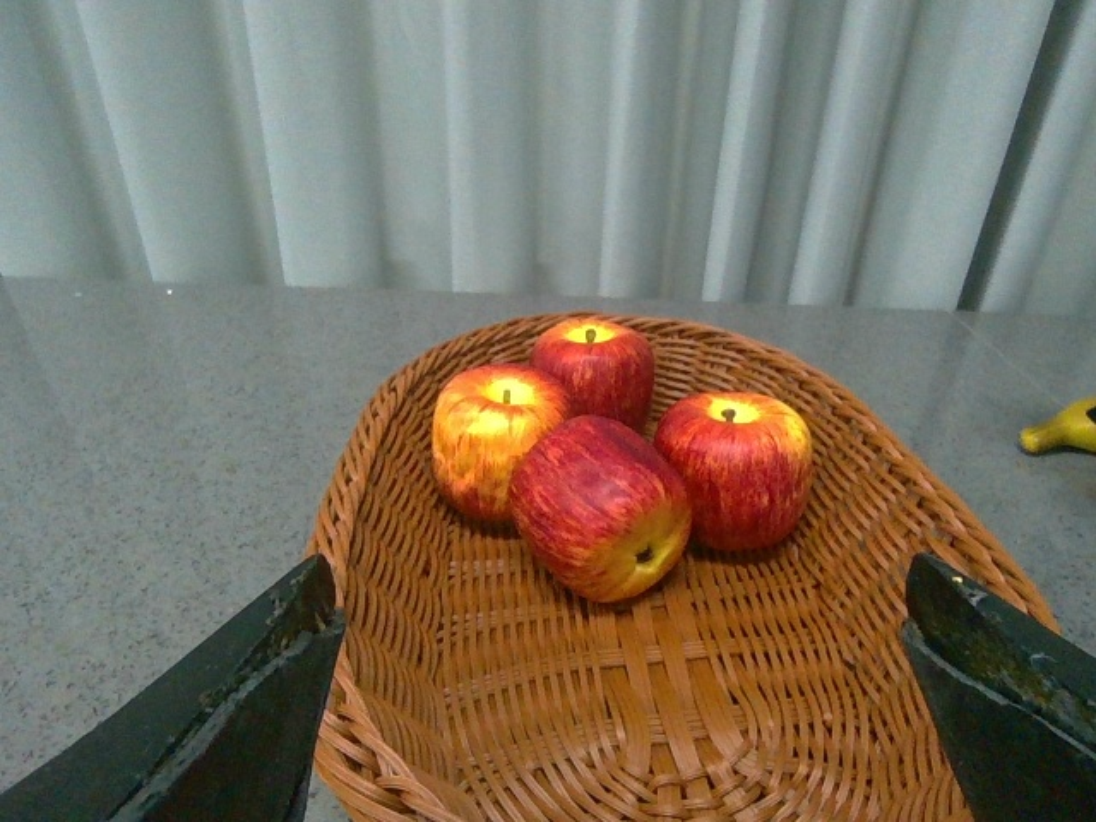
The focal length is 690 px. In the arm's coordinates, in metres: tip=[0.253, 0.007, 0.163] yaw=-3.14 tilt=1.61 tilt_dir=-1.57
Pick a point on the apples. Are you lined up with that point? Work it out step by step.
Apples: at (600, 507)
Where the gripper would land if it went straight down: below the picture
Error right in the picture ≈ 0.012 m
Error up in the picture ≈ 0.130 m
Picture right, in the arm's axes = (cos(yaw), sin(yaw)) = (cos(-3.14), sin(-3.14)) = (-1.000, -0.002)
Picture up, in the arm's axes = (-sin(yaw), cos(yaw)) = (0.002, -1.000)
Move = error right · picture right + error up · picture up = 0.012 · (-1.000, -0.002) + 0.130 · (0.002, -1.000) = (-0.012, -0.130) m
Goal = tip + move = (0.253, 0.007) + (-0.012, -0.130) = (0.241, -0.123) m
Length of the move = √((-0.012)² + (-0.130)²) = 0.131 m
Lined up (within 0.02 m)? 0.131 ≥ 0.02, so no
